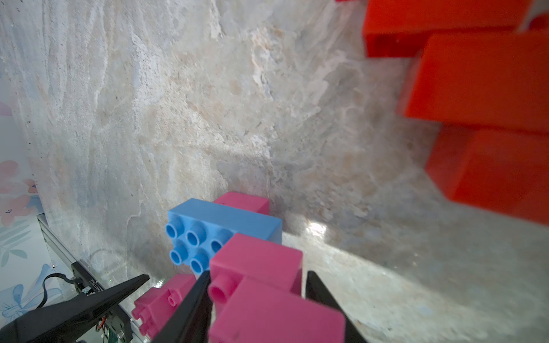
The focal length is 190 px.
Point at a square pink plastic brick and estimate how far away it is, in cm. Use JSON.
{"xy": [252, 257], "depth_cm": 7.6}
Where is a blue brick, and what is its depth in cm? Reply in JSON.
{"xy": [204, 223], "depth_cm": 10.0}
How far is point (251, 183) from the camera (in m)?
0.13
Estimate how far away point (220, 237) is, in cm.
9.5
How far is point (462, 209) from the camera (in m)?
0.08
